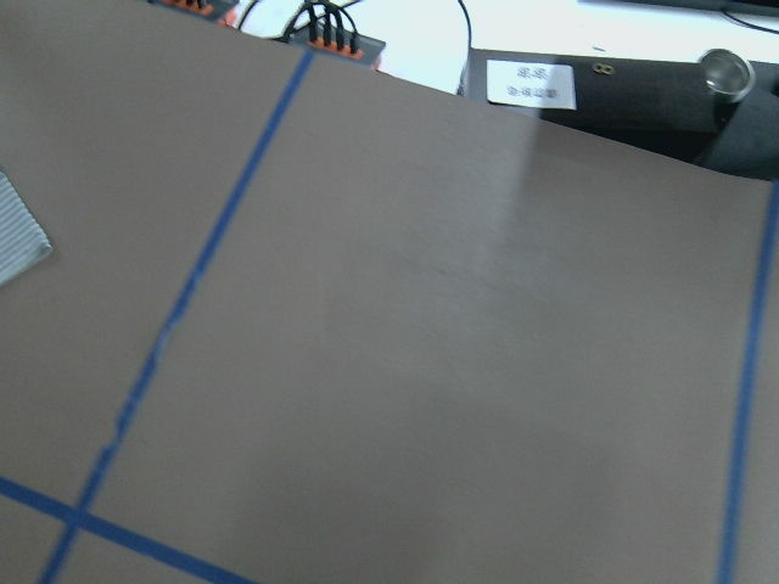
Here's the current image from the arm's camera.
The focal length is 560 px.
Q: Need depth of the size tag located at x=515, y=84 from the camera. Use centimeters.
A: That's 52.4 centimeters.
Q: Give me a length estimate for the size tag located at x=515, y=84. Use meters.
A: Roughly 0.078 meters at its longest.
